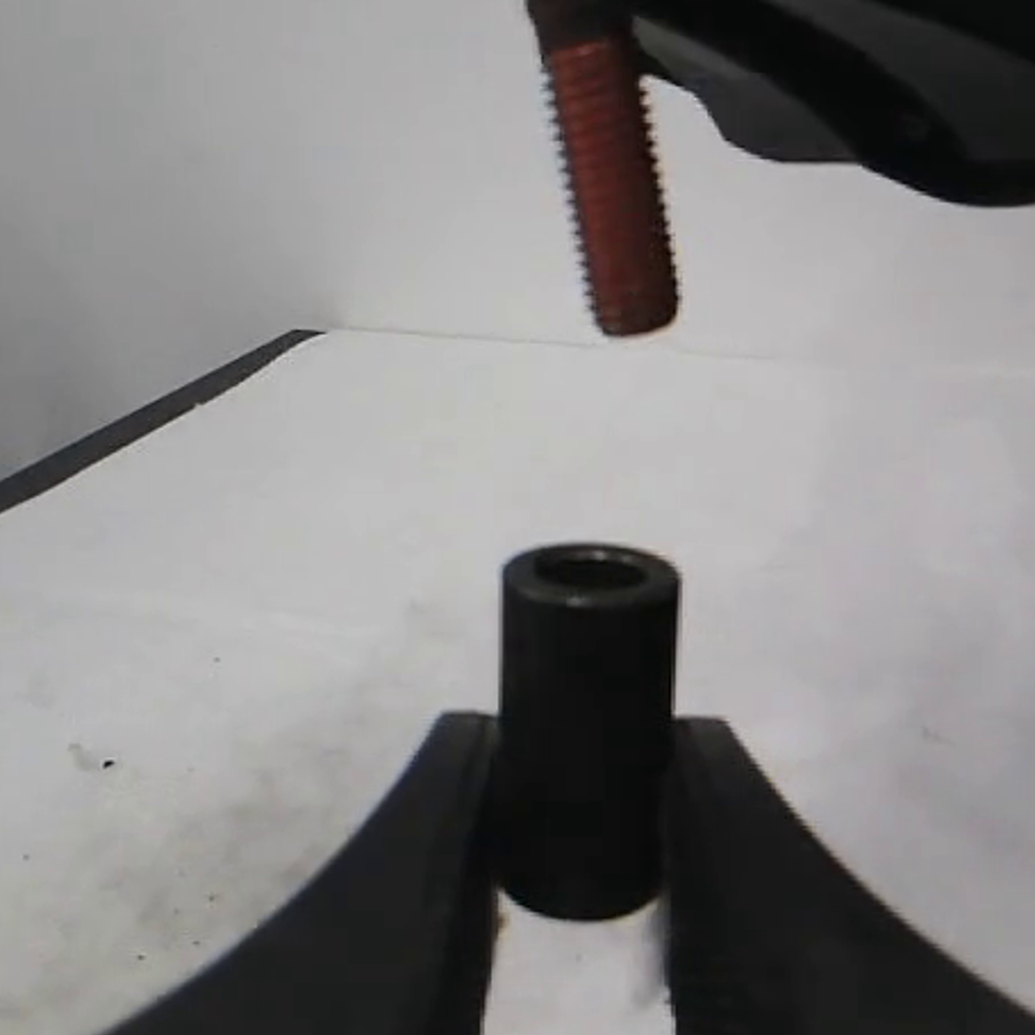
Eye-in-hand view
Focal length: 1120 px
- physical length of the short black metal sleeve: 4 centimeters
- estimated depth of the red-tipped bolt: 10 centimeters
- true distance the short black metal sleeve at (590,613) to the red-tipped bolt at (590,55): 5 centimeters
